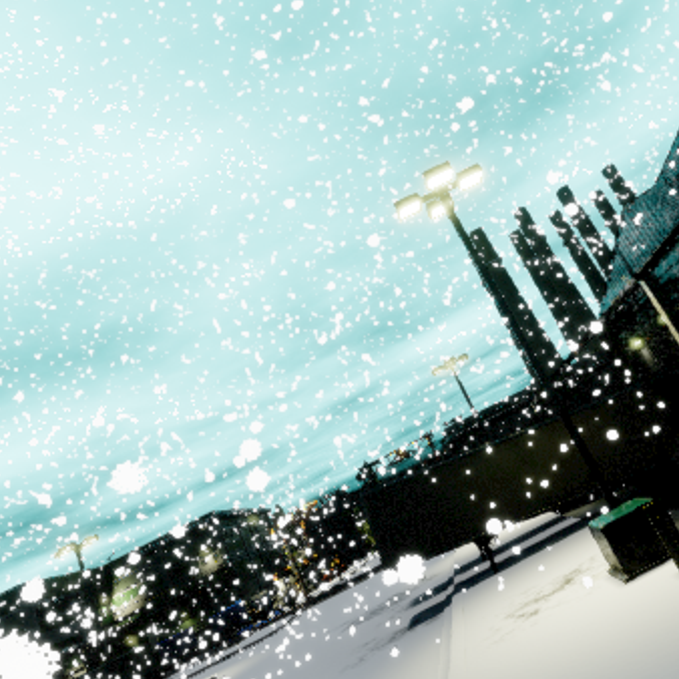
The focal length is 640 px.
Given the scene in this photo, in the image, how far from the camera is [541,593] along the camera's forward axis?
15077 millimetres

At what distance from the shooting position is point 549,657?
1028cm

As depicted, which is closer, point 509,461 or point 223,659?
point 509,461

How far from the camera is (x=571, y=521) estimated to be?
80.7ft

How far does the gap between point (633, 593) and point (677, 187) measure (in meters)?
16.6

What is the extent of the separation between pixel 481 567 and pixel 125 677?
139 feet

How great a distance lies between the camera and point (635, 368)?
116ft

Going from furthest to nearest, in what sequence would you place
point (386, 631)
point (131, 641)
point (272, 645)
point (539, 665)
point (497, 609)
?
point (131, 641) > point (272, 645) > point (386, 631) > point (497, 609) > point (539, 665)

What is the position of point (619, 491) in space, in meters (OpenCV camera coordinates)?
(14.85, 7.84, 33.02)

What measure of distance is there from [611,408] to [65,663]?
74.9m

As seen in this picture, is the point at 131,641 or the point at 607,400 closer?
the point at 607,400

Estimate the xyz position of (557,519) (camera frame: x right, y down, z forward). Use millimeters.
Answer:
(9566, 7656, 27588)

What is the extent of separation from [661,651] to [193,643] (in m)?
70.8

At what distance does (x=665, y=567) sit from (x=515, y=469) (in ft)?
34.3

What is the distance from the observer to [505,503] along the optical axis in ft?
72.0

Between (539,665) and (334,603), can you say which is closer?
(539,665)

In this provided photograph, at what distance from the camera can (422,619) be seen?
2224 centimetres

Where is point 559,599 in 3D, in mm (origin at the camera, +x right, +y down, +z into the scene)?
(4720, 5423, 13606)

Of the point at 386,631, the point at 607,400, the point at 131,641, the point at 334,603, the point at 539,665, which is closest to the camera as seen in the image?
the point at 539,665

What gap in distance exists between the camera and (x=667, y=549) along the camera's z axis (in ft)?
35.9

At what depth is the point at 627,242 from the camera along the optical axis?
1121 inches

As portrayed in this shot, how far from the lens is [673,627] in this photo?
340 inches

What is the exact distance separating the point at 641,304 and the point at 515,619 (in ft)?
69.9
